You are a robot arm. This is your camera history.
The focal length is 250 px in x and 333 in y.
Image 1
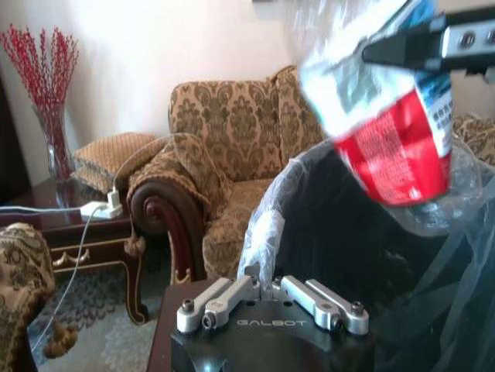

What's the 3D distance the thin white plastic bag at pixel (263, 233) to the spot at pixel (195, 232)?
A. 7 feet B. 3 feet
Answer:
B. 3 feet
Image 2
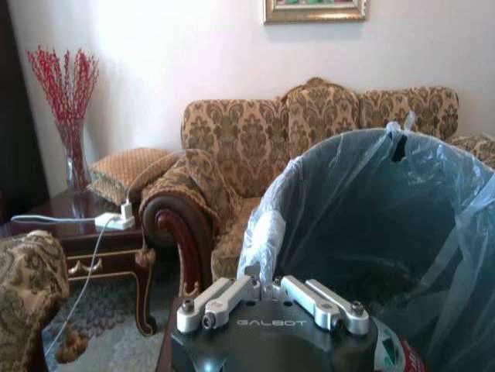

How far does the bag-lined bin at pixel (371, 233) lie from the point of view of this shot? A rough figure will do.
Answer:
1 foot
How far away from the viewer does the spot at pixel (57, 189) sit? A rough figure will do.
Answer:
7 feet
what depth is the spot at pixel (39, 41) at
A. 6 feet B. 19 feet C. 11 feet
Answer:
A. 6 feet
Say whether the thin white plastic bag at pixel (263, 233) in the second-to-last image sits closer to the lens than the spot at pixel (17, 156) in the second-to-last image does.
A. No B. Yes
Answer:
B. Yes
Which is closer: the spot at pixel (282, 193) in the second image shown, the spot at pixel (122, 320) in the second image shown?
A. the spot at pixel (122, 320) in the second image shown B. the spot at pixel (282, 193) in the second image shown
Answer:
B. the spot at pixel (282, 193) in the second image shown
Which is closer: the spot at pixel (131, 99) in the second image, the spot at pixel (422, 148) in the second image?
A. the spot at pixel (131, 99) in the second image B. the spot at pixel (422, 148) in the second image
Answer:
B. the spot at pixel (422, 148) in the second image
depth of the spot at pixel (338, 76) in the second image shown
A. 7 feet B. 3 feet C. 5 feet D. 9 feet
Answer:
A. 7 feet
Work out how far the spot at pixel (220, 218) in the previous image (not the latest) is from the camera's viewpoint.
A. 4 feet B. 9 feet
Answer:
A. 4 feet
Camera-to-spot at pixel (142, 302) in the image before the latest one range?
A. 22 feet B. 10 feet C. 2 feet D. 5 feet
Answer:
D. 5 feet
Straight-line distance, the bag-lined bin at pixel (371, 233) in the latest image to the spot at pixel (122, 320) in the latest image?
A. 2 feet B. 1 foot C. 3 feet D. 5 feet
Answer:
D. 5 feet
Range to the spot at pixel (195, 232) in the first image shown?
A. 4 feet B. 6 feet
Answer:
A. 4 feet
